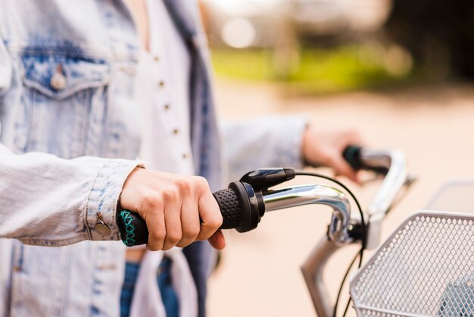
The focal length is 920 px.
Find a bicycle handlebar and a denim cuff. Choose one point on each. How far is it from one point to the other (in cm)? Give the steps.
Bicycle handlebar: pixel (257, 196), depth ≈ 103.1 cm
Denim cuff: pixel (107, 199), depth ≈ 99.3 cm
Difference across the image ≈ 16.3 cm
Depth difference = 103.1 − 99.3 = 3.8 cm
Total distance = √(difference across the image² + depth difference²) = √(16.3² + 3.8²) = 16.7 cm
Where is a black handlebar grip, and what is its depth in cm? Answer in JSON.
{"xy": [224, 199], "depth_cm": 101.5}
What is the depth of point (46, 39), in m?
1.180
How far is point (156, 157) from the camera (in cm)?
135.5
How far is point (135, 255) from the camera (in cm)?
131.7
